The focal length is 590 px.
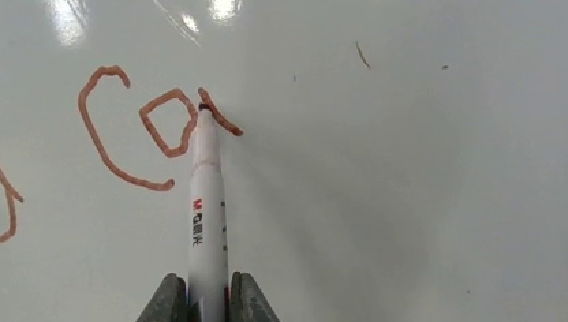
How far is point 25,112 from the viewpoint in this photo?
0.637 ft

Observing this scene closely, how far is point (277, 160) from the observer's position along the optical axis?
0.20 m

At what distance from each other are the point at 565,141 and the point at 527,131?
12 millimetres

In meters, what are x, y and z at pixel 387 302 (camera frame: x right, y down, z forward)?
(0.037, 0.052, 0.216)

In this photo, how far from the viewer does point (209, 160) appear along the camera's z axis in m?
0.17

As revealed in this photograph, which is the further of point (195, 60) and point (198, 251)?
point (195, 60)

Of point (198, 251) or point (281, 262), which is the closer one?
point (198, 251)

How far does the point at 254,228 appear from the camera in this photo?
0.21 meters

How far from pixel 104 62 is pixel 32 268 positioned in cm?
9.0

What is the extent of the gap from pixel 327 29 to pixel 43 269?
13.9 centimetres

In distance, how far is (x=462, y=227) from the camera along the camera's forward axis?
0.20m

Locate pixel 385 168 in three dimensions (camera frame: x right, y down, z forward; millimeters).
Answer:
(32, 3, 195)

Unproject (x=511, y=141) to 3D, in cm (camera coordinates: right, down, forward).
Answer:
(6.9, -0.6, 18.9)

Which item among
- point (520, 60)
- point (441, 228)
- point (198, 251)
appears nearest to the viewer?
point (198, 251)

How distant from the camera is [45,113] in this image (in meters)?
0.19

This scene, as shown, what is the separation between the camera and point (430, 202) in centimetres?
19.9

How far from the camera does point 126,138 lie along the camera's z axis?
0.642ft

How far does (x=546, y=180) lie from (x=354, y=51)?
0.07m

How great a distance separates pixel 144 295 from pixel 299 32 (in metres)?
0.12

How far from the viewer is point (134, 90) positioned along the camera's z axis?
0.19 meters

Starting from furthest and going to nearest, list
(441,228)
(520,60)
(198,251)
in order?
(441,228) → (520,60) → (198,251)

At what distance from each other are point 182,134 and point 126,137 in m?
0.02
